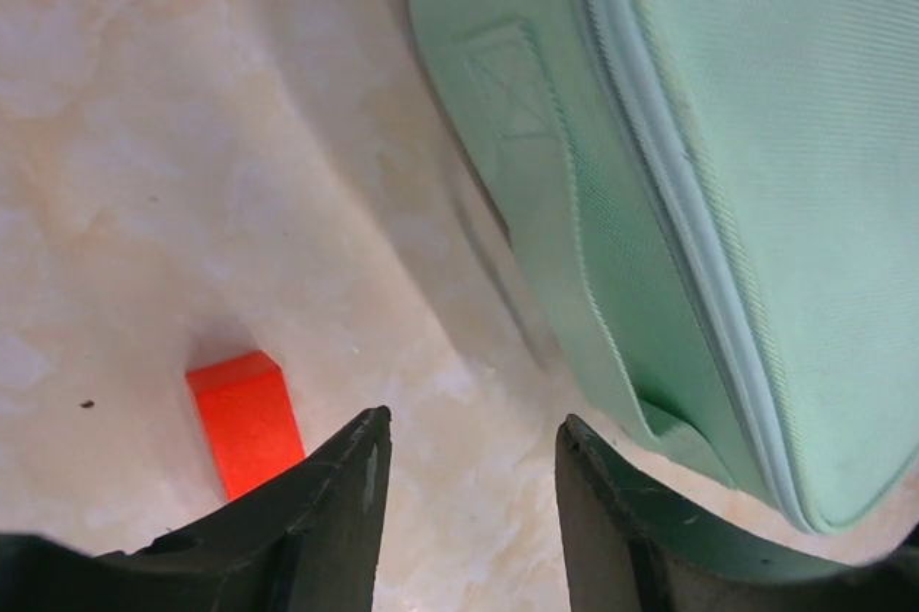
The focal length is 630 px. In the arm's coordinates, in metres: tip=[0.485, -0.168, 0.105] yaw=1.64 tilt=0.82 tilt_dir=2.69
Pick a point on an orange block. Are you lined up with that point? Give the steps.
Orange block: at (241, 394)
Spot straight below the gripper: (354, 366)
Offset right in the image: about -0.042 m
Offset up in the image: about 0.001 m
Image right, in the arm's axes = (cos(yaw), sin(yaw)) = (cos(1.64), sin(1.64)) = (-0.069, 0.998)
Image up, in the arm's axes = (-sin(yaw), cos(yaw)) = (-0.998, -0.069)
Move = offset right * image right + offset up * image up = -0.042 * (-0.069, 0.998) + 0.001 * (-0.998, -0.069) = (0.002, -0.042) m
Target = tip + move = (0.485, -0.168) + (0.002, -0.042) = (0.487, -0.210) m
Distance to move = sqrt(0.002^2 + (-0.042)^2) = 0.042 m
Lined up (within 0.02 m)? 0.042 >= 0.02, so no
